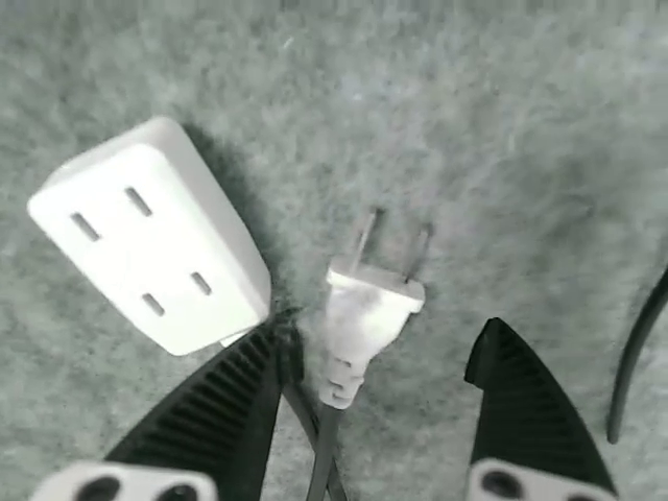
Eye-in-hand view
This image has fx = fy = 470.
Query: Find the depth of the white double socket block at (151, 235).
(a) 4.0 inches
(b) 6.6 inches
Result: (a) 4.0 inches
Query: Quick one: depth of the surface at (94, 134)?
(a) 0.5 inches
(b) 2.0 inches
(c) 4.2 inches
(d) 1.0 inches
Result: (c) 4.2 inches
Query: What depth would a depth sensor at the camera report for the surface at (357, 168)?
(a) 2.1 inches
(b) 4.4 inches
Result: (b) 4.4 inches
